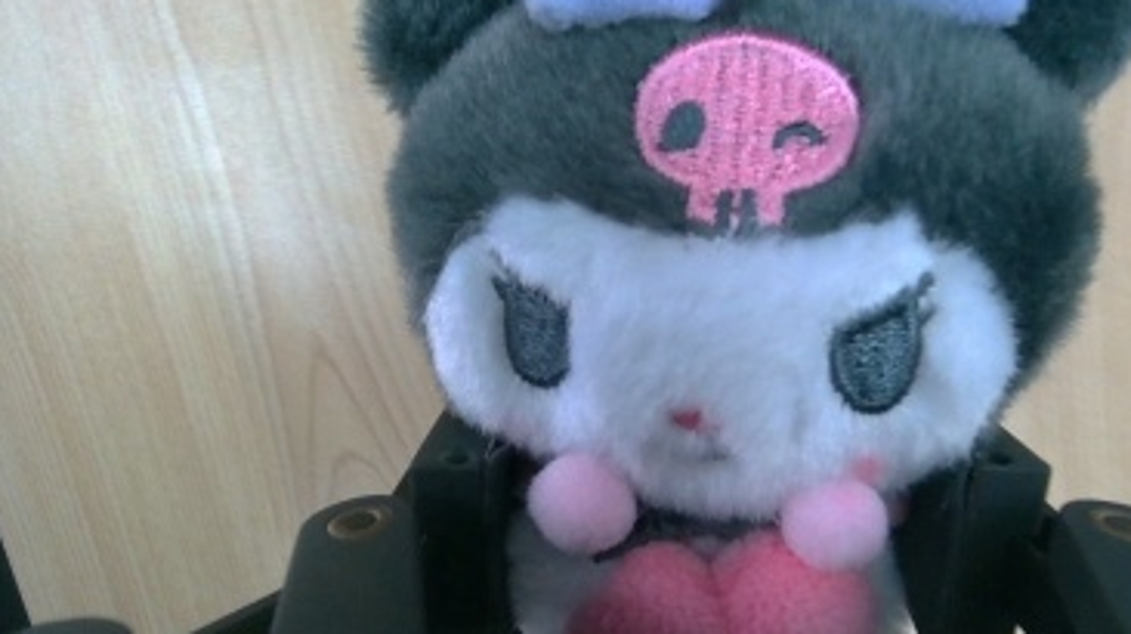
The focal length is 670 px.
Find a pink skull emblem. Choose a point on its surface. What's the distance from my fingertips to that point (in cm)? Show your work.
Where the fingertips would meet: at (688, 400), depth: about 11.2 cm
Pink skull emblem: at (749, 106), depth: about 6.1 cm
Forward = object depth - fingertip depth = 6.1 - 11.2 = -5.1 cm
Right of the fingertips: about 0.1 cm
Down from the fingertips: about -3.0 cm
Distance = sqrt(forward^2 + right^2 + down^2) = sqrt((-5.1)^2 + 0.1^2 + (-3.0)^2) = 5.9 cm
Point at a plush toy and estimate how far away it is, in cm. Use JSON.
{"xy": [743, 190], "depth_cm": 6.3}
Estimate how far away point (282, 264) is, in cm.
17.3
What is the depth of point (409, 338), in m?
0.175
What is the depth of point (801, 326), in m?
0.066
